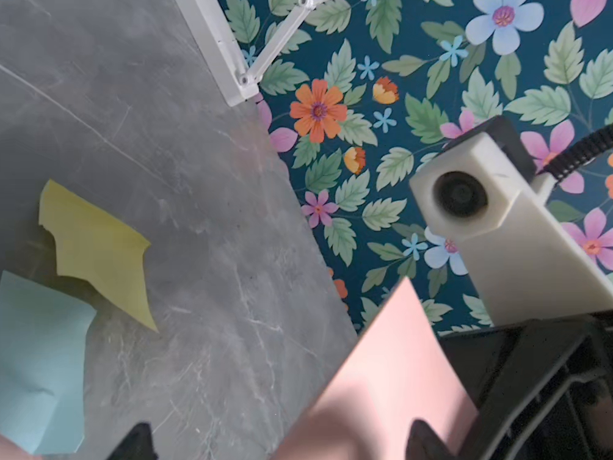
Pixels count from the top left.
Q1. Would the left arm have the shorter reach to the loose pages, if arms stood at the photo's left and right edges?
[A] no [B] yes
A1. [B]

Q2. Splitting the image down the middle, would the left piece hold more or less of the loose pages than the right piece?
[A] less [B] more
A2. [B]

Q3. If I tell someone to run a cable straight from the camera to one object, which needs more cable, the loose pages or the pink page?
[A] the pink page [B] the loose pages
A3. [B]

Q4. If the gripper traveled in a straight line from the camera to each object, which trip would be longer, the pink page or the loose pages?
[A] the pink page [B] the loose pages
A4. [B]

